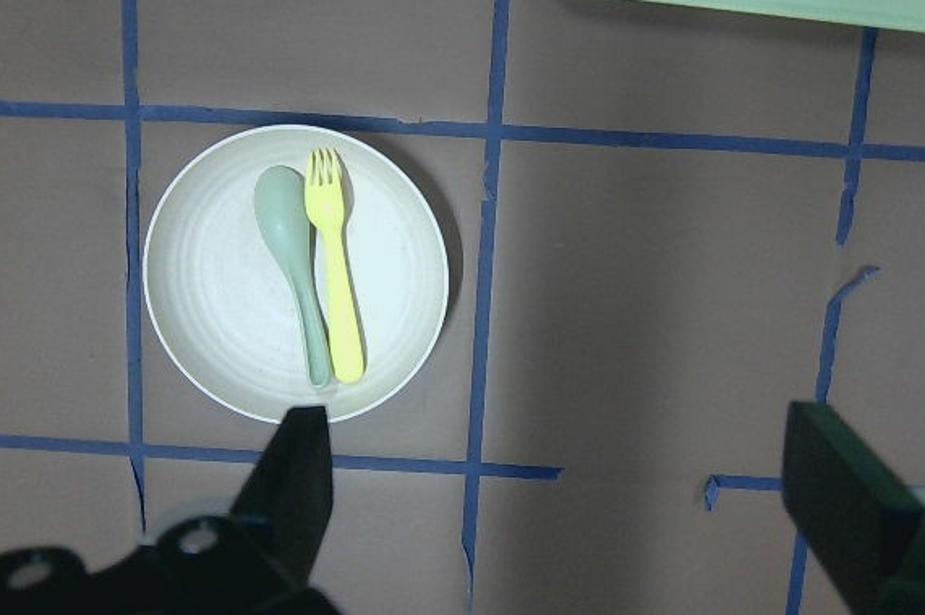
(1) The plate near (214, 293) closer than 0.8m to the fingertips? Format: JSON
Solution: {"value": true}
